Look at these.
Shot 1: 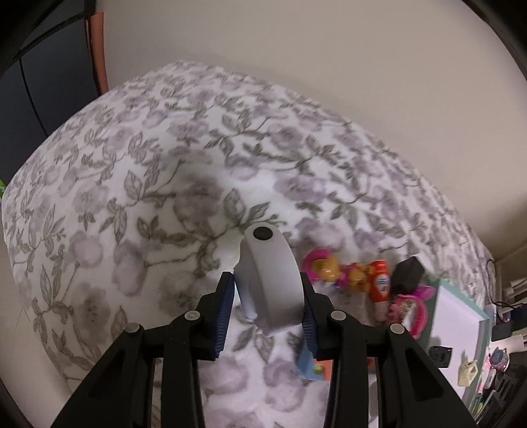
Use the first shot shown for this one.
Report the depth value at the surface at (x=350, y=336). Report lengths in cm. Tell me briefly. I'd say 6.2 cm.
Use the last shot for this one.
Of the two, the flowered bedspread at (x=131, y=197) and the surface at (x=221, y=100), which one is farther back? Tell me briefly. It's the surface at (x=221, y=100).
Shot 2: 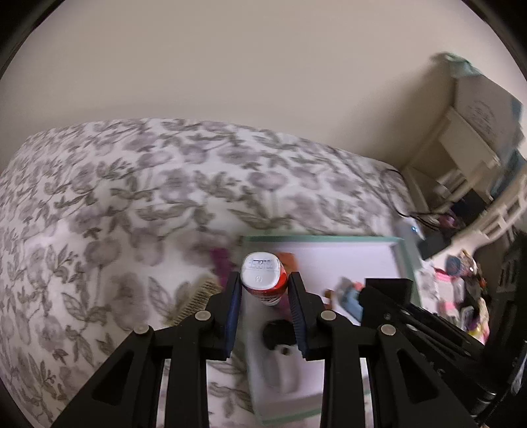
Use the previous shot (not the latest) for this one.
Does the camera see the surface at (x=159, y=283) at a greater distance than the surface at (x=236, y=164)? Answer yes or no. no
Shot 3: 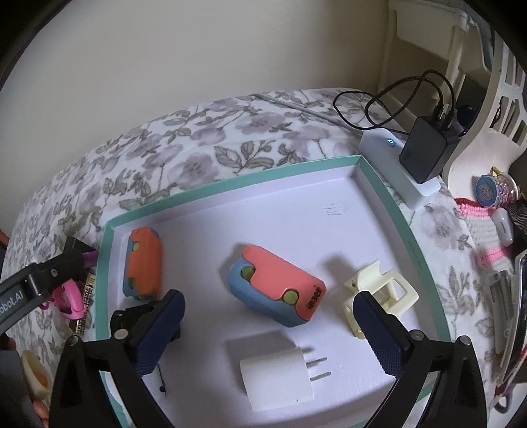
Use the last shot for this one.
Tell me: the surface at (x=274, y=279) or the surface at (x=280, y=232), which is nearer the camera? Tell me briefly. The surface at (x=274, y=279) is nearer.
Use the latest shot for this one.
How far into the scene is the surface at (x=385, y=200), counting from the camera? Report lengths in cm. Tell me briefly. Roughly 16.8 cm from the viewpoint.
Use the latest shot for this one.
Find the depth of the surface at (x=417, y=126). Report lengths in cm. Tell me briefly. About 13.4 cm from the camera.
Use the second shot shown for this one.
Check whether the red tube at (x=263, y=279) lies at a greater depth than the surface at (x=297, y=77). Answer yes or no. no
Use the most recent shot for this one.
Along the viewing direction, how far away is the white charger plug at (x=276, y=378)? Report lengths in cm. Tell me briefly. Approximately 10.2 cm.
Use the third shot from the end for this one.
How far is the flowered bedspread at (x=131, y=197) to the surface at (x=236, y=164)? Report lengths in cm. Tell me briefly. Roughly 14.9 cm.
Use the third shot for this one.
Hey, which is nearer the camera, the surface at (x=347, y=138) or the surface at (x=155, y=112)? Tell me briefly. That would be the surface at (x=347, y=138).
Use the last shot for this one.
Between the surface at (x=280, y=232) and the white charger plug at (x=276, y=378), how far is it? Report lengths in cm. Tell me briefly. The distance is about 12.2 cm.
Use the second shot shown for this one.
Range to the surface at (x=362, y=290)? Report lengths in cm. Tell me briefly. Depth: 15.0 cm.
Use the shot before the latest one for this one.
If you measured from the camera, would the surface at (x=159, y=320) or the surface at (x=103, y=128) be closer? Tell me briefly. The surface at (x=159, y=320) is nearer.
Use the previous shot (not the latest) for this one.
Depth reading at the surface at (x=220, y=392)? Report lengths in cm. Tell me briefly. About 17.0 cm.
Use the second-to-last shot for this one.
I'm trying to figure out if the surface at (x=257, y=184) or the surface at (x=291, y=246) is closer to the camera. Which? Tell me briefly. Pretty sure it's the surface at (x=291, y=246).
